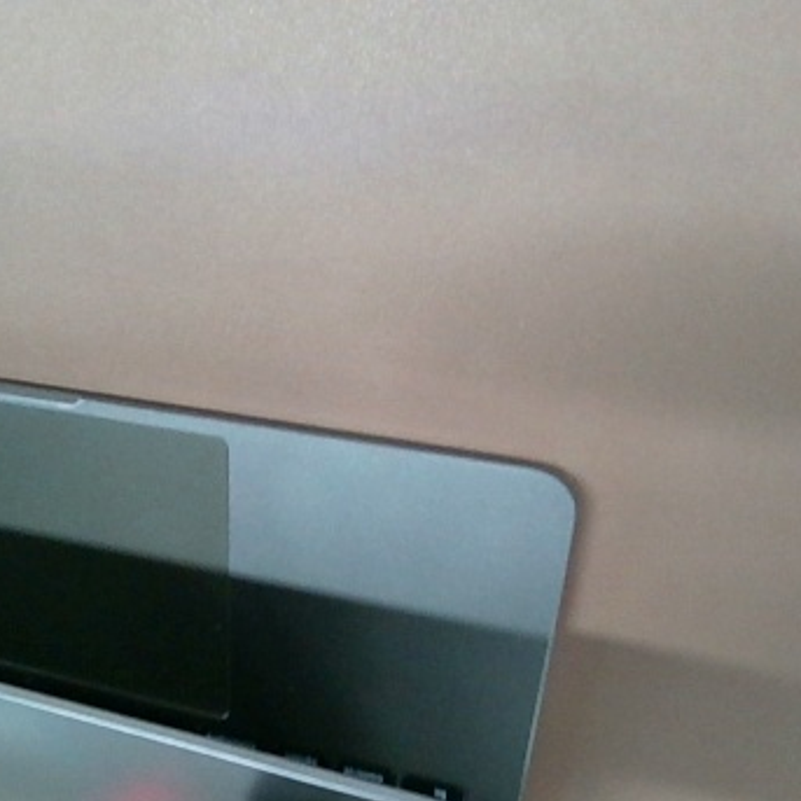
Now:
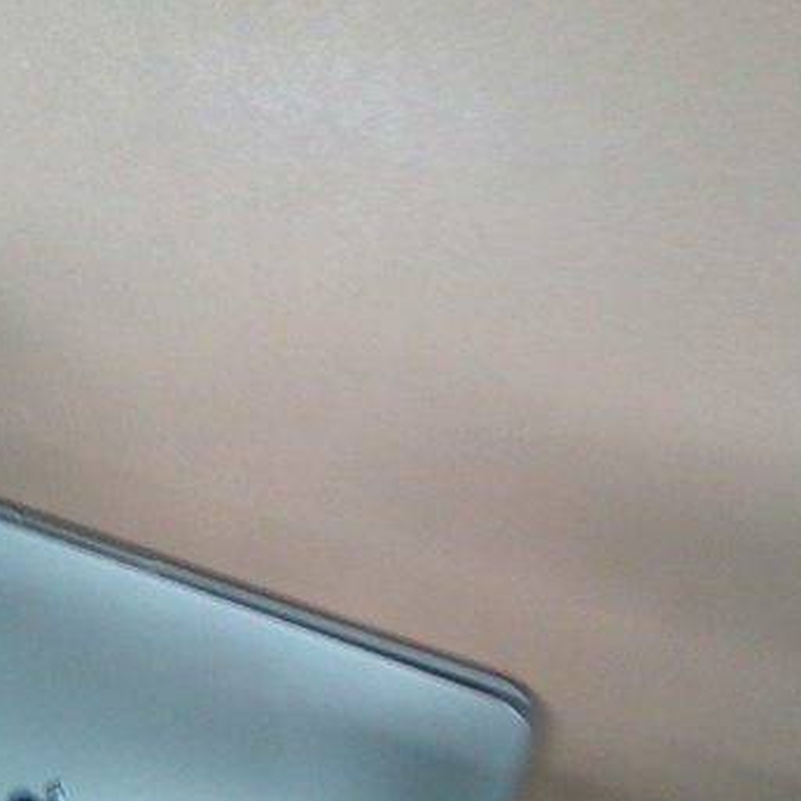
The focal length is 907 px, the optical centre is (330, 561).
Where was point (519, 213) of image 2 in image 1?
out of view
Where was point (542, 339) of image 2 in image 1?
out of view
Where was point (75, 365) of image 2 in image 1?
out of view
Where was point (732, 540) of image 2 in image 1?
out of view
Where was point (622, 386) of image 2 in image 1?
out of view
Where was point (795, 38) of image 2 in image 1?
out of view
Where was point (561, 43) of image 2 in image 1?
out of view
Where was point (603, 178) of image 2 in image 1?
out of view
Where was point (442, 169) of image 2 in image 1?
out of view
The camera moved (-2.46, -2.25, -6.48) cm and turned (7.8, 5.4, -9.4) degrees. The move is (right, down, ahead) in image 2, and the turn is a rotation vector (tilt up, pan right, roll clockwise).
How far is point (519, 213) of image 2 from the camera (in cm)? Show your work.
Same point in image 1: out of view, so can't triangulate
Estimated depth ≈ 24.1 cm
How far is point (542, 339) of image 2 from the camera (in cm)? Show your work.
Same point in image 1: out of view, so can't triangulate
Estimated depth ≈ 24.7 cm
